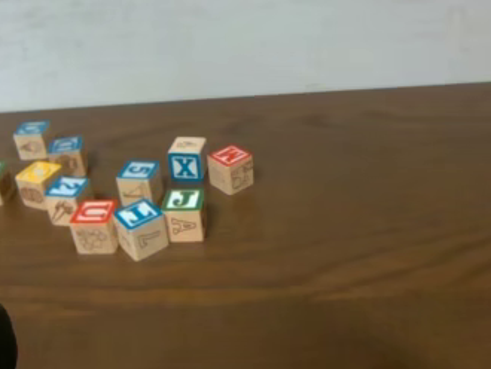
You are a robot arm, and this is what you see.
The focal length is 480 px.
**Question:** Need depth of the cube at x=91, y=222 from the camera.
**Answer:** about 35.9 centimeters

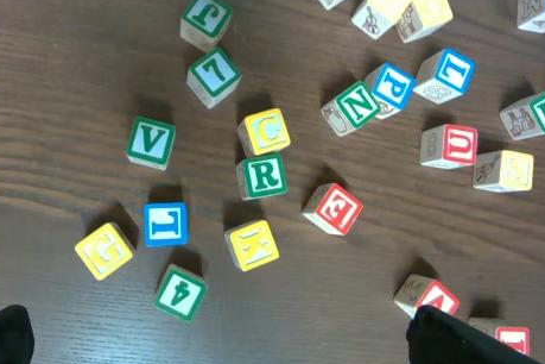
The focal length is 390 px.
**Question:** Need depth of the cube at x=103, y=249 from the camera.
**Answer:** about 27.1 centimeters

